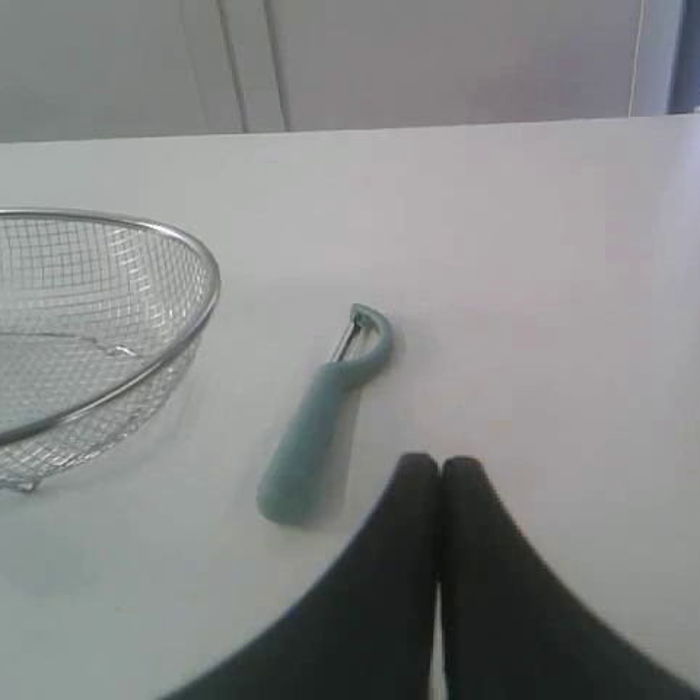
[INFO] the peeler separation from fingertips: 24.2 centimetres
